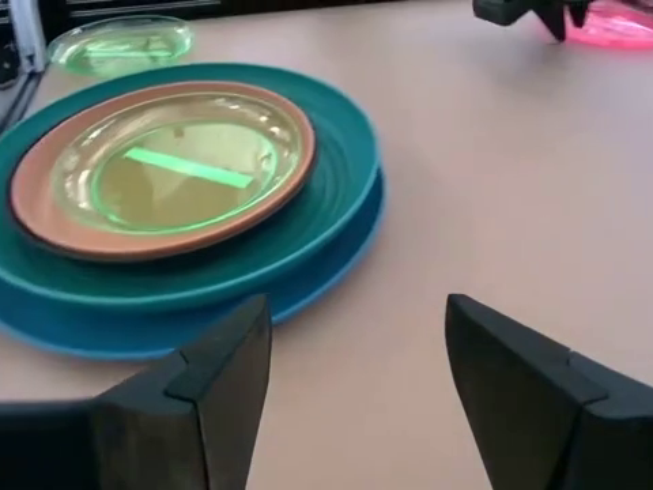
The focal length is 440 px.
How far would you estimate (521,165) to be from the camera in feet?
1.076

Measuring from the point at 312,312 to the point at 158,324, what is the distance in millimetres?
78

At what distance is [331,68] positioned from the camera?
44.6 centimetres

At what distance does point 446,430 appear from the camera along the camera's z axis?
19.4cm

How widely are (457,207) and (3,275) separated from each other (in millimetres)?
258

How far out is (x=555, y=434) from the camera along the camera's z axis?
6.7 cm

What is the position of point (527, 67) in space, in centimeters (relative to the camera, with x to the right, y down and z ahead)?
(20.1, -17.8, 44.5)

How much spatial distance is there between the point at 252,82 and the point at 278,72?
22 mm

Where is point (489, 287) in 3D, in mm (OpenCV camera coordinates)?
(91, 24, 249)

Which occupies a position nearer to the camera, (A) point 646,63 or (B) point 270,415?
(B) point 270,415

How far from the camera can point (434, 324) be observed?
9.14 inches

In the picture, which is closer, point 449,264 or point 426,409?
point 426,409

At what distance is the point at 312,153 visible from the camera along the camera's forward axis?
27.5cm

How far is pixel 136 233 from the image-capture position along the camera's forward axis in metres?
0.229

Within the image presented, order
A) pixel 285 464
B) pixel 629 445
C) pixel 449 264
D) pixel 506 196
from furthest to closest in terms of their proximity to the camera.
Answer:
pixel 506 196, pixel 449 264, pixel 285 464, pixel 629 445

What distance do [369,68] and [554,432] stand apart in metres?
0.430

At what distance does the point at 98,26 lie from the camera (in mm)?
514

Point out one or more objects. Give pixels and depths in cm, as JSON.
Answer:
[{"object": "neon-green plate", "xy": [180, 172], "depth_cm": 29.3}, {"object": "blue plate", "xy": [158, 312], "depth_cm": 20.0}, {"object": "salmon plate", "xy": [70, 217], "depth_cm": 24.8}, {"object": "dark green plate", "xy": [335, 136], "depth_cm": 31.0}]
